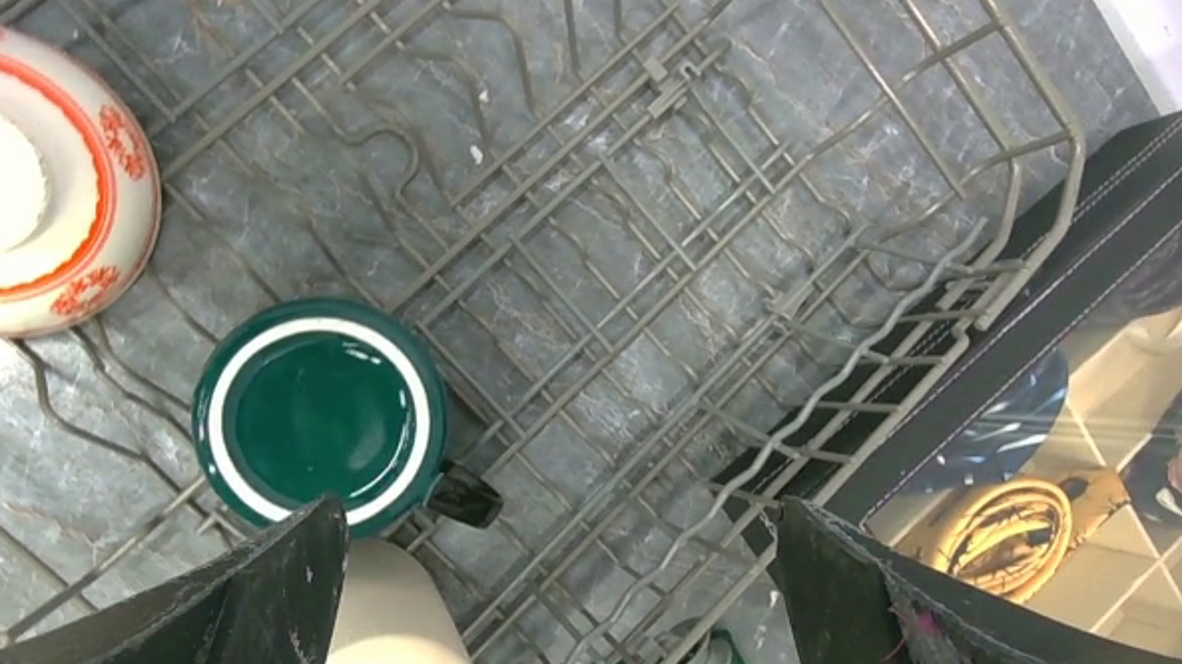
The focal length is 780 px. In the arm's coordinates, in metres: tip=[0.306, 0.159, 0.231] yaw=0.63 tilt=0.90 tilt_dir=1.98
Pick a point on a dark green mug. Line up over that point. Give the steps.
Dark green mug: pixel (319, 399)
Spot straight below the gripper: (450, 464)
Gap right in the image: about -0.048 m
Gap up in the image: about 0.025 m
Image right, in the arm's axes = (cos(yaw), sin(yaw)) = (cos(0.63), sin(0.63)) = (0.808, 0.589)
Image up, in the arm's axes = (-sin(yaw), cos(yaw)) = (-0.589, 0.808)
Move = gap right * image right + gap up * image up = -0.048 * (0.808, 0.589) + 0.025 * (-0.589, 0.808) = (-0.054, -0.008) m
New position = tip + move = (0.306, 0.159) + (-0.054, -0.008) = (0.252, 0.151) m
Length of the move = sqrt((-0.054)^2 + (-0.008)^2) = 0.055 m
Lined up to begin with (within 0.02 m)? 0.055 >= 0.02, so no
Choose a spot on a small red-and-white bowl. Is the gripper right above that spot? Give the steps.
Small red-and-white bowl: pixel (48, 204)
Spot straight below the gripper: (450, 464)
Gap right in the image: about -0.135 m
Gap up in the image: about 0.090 m
Image right, in the arm's axes = (cos(yaw), sin(yaw)) = (cos(0.63), sin(0.63)) = (0.808, 0.589)
Image up, in the arm's axes = (-sin(yaw), cos(yaw)) = (-0.589, 0.808)
Move = gap right * image right + gap up * image up = -0.135 * (0.808, 0.589) + 0.090 * (-0.589, 0.808) = (-0.162, -0.007) m
New position = tip + move = (0.306, 0.159) + (-0.162, -0.007) = (0.144, 0.152) m
Length of the move = sqrt((-0.162)^2 + (-0.007)^2) = 0.162 m
Lined up (within 0.02 m)? 0.162 >= 0.02, so no
